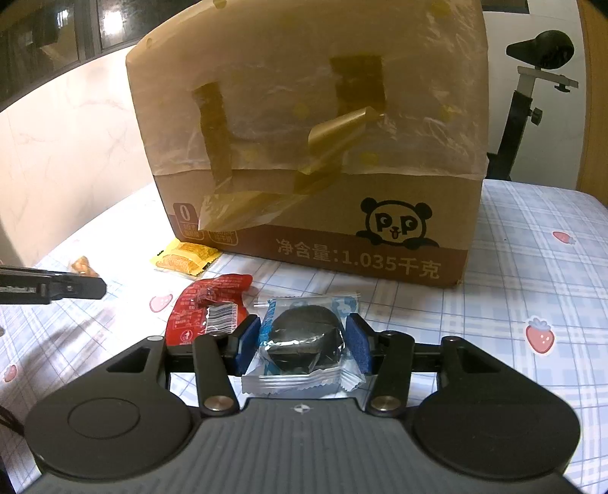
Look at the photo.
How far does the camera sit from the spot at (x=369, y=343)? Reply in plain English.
The spot at (x=369, y=343) has a depth from the camera of 9.7 centimetres.
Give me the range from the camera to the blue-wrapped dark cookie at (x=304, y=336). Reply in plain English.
The distance from the camera to the blue-wrapped dark cookie at (x=304, y=336) is 12.8 centimetres.
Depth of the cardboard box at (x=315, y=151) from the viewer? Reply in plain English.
By my estimate, the cardboard box at (x=315, y=151) is 14.3 centimetres from the camera.
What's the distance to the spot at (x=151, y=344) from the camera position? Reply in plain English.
Along the camera's viewing axis, the spot at (x=151, y=344) is 8.1 centimetres out.
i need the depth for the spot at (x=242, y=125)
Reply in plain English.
The range from the camera to the spot at (x=242, y=125) is 19.0 centimetres.
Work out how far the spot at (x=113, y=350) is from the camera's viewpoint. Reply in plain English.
The image puts the spot at (x=113, y=350) at a depth of 18.6 centimetres.
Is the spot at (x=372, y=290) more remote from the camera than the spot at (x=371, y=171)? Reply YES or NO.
YES.
